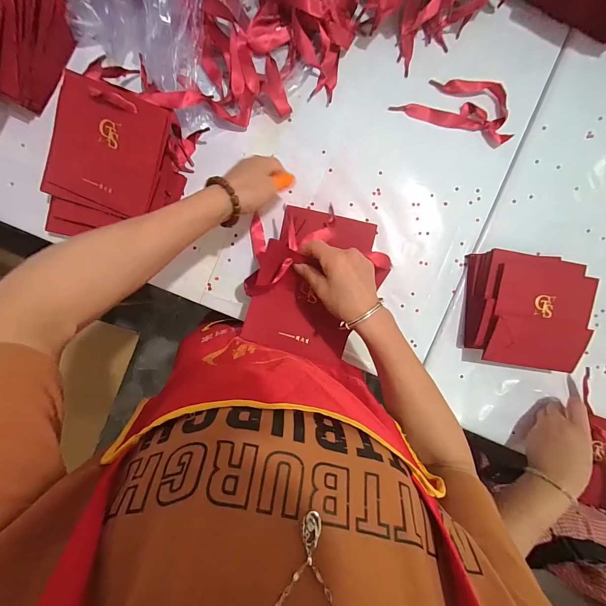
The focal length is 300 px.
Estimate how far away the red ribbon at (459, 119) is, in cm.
44.5
